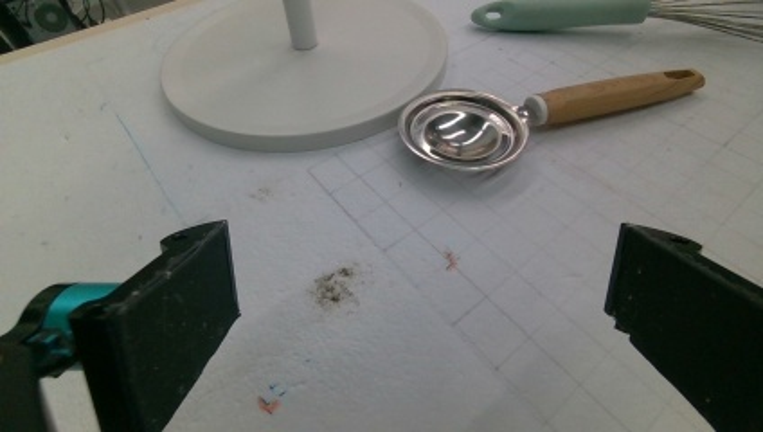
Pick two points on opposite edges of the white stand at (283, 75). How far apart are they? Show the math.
Actual size ≈ 19.6 cm
Edges: (162, 75), (441, 75)
Apparent size = 441 - 162 = 279 px
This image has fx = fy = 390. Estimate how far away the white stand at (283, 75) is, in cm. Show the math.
Distance from the camera = focal length × actual size / apparent size = 390 × 19.6 / 279 = 27.4 cm
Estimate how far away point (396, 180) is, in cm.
21.7
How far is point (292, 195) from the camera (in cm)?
21.3
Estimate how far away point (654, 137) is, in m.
0.23
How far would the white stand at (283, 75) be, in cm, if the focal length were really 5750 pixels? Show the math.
Distance from the camera = focal length × actual size / apparent size = 5750 × 19.6 / 279 = 403.9 cm
